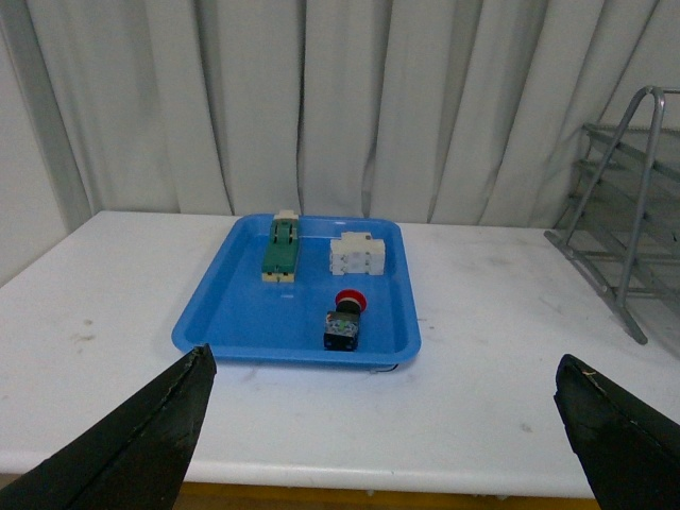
1. Let me know the depth of point (286,196).
I'd say 719 mm.
2. Depth of point (215,425) from the viewer?
Looks like 383 mm.
3. depth from camera for point (595,446)
It's 85 mm away.
4. Range to point (349,276)?
Maybe 601 mm.
5. What's the depth to point (524,248)?
Looks like 690 mm.
